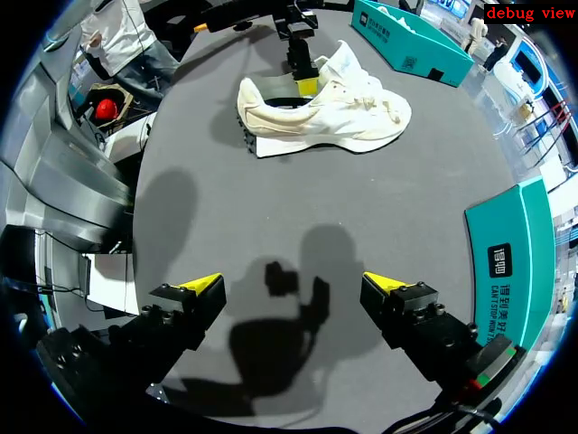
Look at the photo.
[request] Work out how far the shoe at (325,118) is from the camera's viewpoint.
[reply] about 22 centimeters
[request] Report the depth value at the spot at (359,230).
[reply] about 25 centimeters
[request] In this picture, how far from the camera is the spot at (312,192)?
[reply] about 27 centimeters
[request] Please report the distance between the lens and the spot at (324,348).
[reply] about 21 centimeters
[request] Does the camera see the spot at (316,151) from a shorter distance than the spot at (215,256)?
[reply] no
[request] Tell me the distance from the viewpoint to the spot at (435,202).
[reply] about 26 centimeters
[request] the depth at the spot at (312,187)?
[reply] about 27 centimeters
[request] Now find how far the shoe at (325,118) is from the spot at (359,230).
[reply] about 16 centimeters
